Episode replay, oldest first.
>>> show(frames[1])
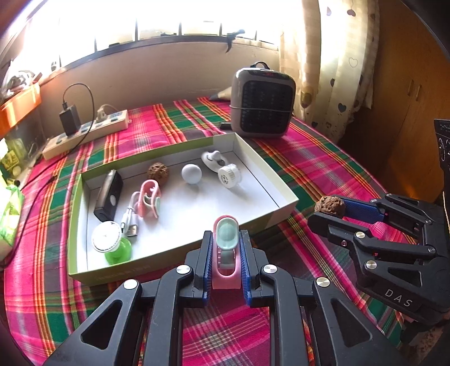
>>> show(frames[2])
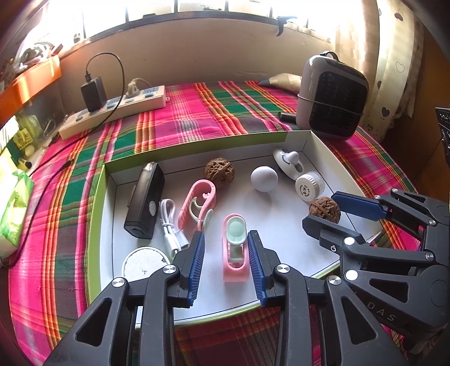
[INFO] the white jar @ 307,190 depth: 0.151 m
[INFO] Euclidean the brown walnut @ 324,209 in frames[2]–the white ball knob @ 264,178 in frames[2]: 0.061 m
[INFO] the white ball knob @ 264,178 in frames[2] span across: 0.025 m
